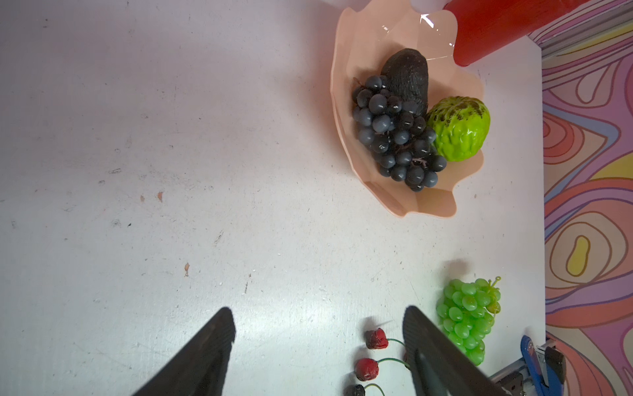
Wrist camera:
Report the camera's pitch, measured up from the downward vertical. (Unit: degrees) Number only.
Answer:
27
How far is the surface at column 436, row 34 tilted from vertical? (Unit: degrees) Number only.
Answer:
40
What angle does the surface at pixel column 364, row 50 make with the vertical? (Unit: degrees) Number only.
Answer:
51
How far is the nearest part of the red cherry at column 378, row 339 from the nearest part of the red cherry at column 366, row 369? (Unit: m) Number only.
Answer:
0.013
